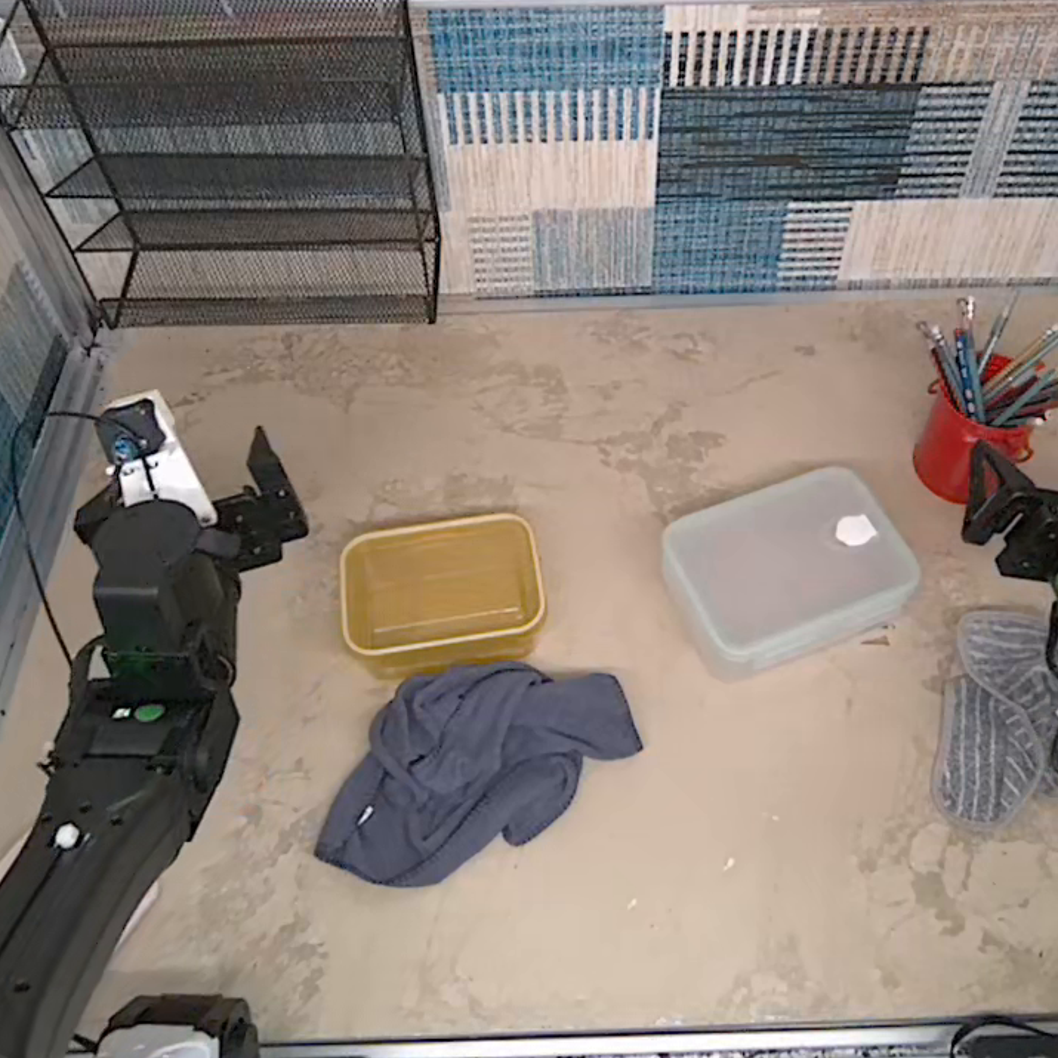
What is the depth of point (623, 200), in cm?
117.6
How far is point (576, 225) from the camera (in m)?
1.198
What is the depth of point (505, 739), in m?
0.856
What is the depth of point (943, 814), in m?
0.877
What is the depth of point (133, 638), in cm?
61.1
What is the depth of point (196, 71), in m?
1.045
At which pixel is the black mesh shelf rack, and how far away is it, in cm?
(190, 154), 111.3 cm
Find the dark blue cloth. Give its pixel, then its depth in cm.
(450, 761), 86.1 cm
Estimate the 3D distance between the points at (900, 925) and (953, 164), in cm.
72.7
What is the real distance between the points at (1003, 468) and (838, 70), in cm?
45.8
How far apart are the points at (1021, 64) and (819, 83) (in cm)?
18.9
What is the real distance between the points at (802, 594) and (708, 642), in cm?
9.2
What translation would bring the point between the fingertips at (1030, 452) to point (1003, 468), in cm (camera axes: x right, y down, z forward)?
-4.6, 0.9, -6.9
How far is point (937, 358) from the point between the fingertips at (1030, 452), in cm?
15.3
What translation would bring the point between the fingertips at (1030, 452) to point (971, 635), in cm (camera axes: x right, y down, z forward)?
-2.0, 15.4, 7.2
